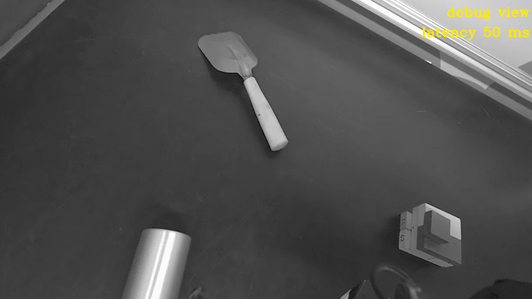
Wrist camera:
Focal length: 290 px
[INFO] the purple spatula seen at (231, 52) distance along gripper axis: 0.354 m
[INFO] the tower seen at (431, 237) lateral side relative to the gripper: right
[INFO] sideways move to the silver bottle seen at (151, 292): 0.127 m left
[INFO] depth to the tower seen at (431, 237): 0.369 m
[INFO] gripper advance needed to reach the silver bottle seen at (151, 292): 0.104 m
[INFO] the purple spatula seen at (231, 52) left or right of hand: left
